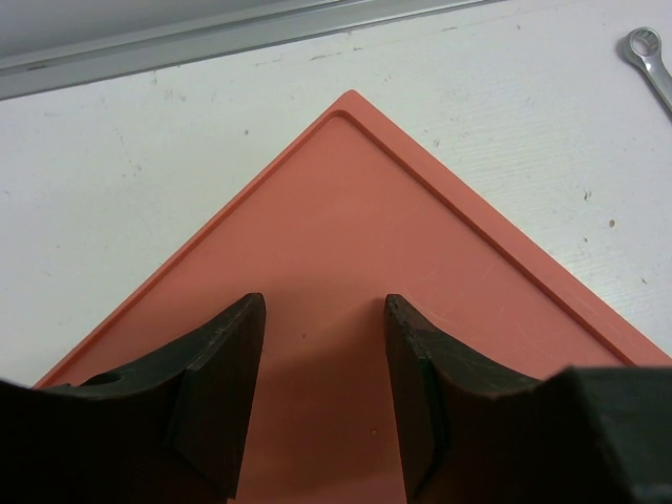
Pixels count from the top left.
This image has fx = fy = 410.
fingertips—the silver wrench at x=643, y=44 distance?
34.5 cm

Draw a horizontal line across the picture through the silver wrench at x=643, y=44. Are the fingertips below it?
yes

